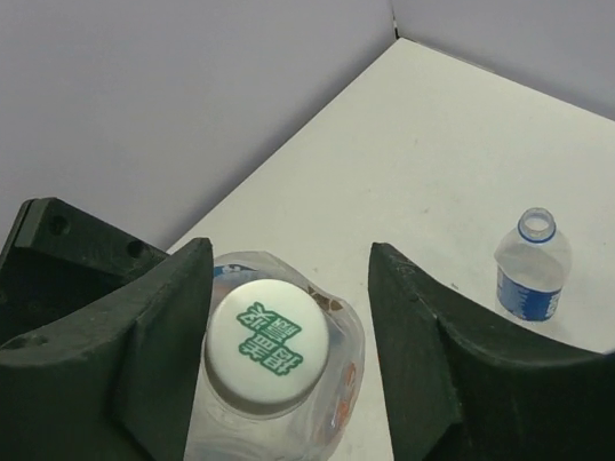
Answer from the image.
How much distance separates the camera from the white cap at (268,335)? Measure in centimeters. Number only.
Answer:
11.8
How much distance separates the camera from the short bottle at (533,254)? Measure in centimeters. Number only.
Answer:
44.6
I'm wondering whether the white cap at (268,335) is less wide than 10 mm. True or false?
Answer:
false
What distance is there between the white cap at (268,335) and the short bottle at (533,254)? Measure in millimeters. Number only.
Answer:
395
